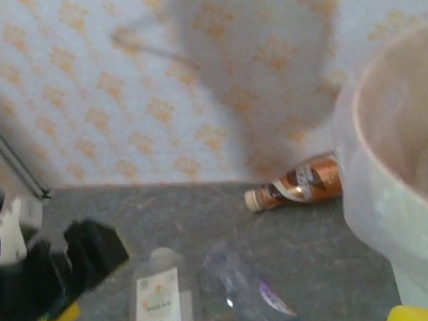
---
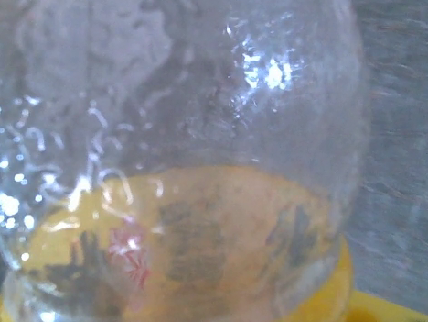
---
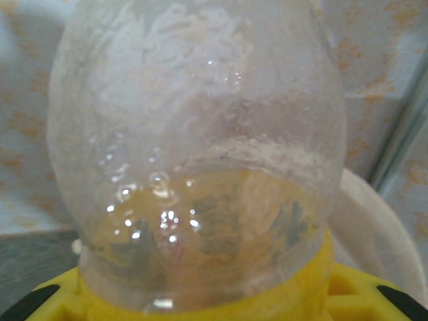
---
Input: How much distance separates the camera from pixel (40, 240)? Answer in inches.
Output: 23.2 inches.
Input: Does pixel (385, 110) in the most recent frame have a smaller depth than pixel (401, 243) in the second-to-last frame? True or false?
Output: False.
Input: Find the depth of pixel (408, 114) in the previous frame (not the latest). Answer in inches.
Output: 14.2 inches.
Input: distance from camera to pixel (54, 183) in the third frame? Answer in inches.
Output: 20.2 inches.
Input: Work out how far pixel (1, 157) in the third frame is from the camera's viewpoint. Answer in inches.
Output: 18.2 inches.
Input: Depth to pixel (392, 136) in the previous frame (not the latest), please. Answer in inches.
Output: 14.0 inches.
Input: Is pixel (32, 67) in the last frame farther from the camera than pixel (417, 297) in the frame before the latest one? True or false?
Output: True.
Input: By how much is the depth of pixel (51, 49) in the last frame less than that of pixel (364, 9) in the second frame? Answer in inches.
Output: 2.7 inches.
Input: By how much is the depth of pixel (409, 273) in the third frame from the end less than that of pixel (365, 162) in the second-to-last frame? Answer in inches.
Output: 3.7 inches.
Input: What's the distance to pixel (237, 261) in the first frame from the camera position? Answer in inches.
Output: 21.6 inches.
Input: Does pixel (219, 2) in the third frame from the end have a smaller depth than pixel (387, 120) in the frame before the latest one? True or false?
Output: False.
